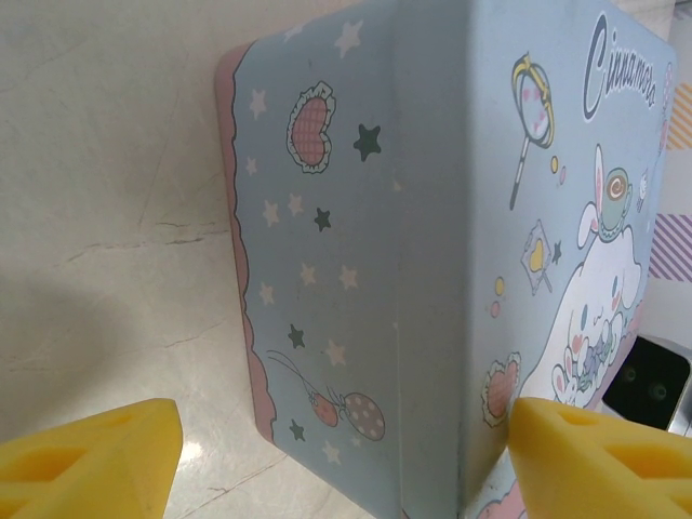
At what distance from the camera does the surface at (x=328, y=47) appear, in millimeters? 79 mm
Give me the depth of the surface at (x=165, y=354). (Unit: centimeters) 11.2 cm
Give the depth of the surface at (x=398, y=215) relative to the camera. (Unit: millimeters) 74 mm
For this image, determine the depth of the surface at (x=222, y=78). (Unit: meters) 0.108 m
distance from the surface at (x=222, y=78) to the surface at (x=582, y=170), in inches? 3.6 in
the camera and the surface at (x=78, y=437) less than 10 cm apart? yes
